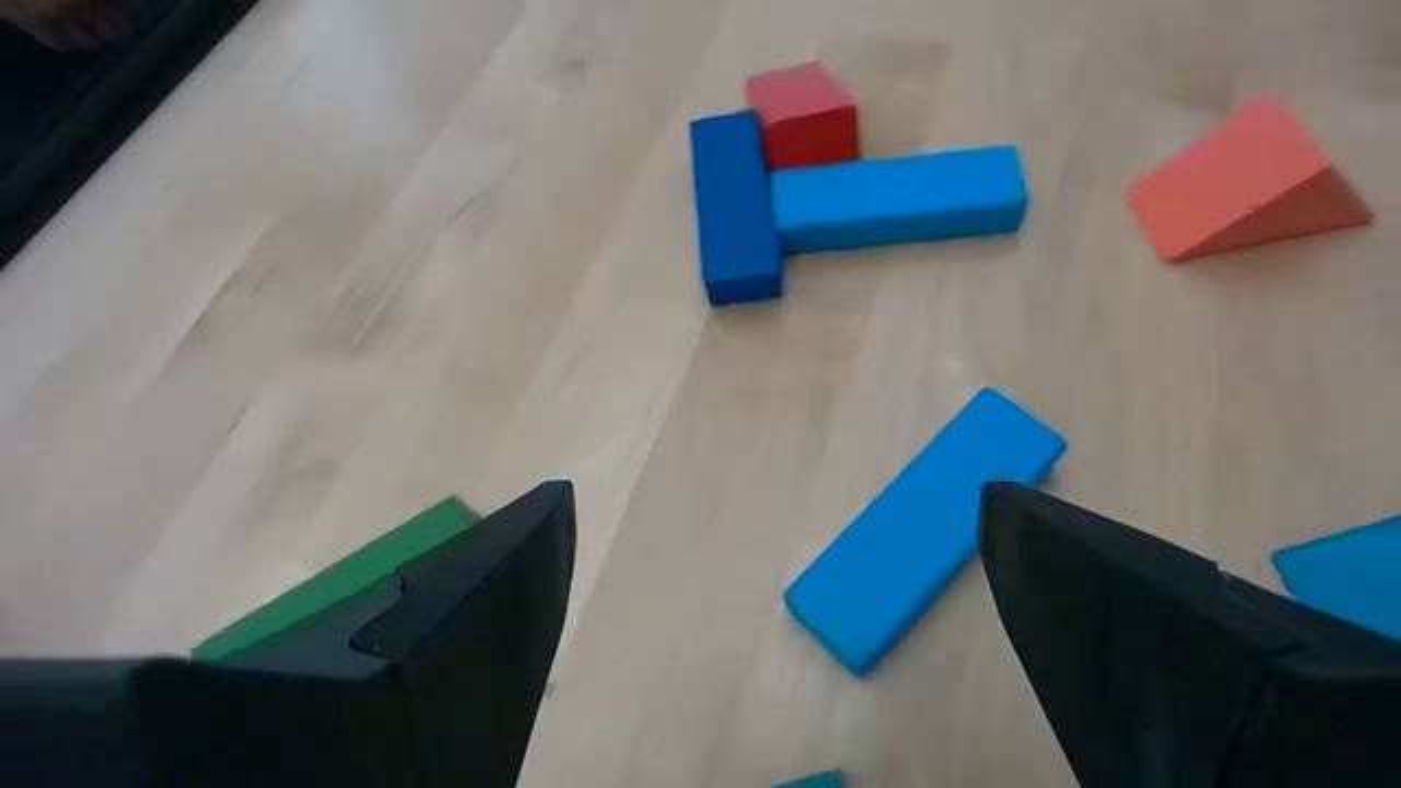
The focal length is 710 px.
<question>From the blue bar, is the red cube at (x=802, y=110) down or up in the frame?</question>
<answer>up</answer>
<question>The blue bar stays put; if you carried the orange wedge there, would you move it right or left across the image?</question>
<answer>left</answer>
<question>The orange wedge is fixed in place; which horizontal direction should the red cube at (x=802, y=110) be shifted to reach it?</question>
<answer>right</answer>
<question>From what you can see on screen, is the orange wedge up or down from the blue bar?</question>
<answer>up</answer>
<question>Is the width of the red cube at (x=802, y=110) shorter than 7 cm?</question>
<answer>yes</answer>
